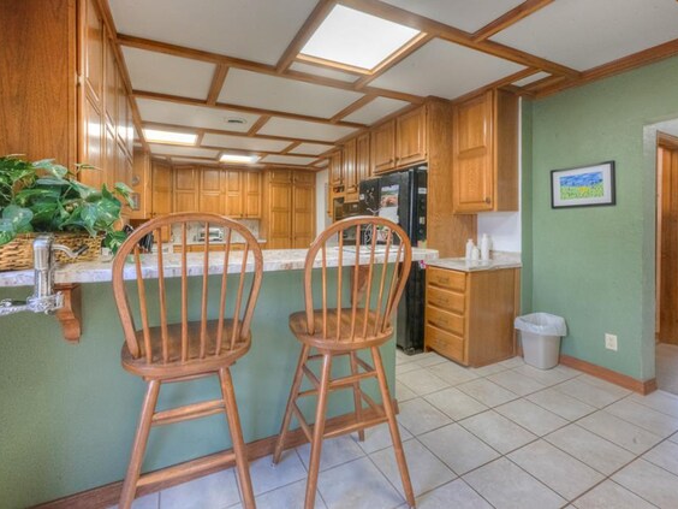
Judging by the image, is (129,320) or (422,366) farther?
(422,366)

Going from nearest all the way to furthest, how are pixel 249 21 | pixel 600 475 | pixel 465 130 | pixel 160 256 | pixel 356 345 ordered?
1. pixel 160 256
2. pixel 356 345
3. pixel 600 475
4. pixel 249 21
5. pixel 465 130

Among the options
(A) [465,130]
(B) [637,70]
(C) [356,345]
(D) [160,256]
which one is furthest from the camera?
(A) [465,130]

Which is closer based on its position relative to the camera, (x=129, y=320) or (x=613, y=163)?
(x=129, y=320)

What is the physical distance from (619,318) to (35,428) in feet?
11.1

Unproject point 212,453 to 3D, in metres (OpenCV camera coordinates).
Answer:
(-0.58, 0.92, 1.64)

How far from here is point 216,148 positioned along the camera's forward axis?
474 centimetres

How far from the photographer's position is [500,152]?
2.90m

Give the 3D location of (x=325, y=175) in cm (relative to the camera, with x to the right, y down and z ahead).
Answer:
(-23, -137, 612)

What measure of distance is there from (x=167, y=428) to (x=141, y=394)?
21 centimetres

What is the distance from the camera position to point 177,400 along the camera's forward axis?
1563mm

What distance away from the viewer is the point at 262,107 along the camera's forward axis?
3.24 m

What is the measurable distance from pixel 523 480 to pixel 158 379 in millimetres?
1585

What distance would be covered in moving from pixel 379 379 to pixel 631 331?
216 cm

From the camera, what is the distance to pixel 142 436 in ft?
3.66

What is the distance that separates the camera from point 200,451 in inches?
64.1

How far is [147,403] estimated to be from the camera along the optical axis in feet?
3.66

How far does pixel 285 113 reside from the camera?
11.1 feet

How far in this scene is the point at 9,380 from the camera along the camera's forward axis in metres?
1.31

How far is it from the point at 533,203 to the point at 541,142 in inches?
20.3

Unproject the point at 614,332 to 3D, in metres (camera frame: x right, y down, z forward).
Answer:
(2.01, 0.57, 2.55)

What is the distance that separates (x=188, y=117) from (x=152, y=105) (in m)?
0.39
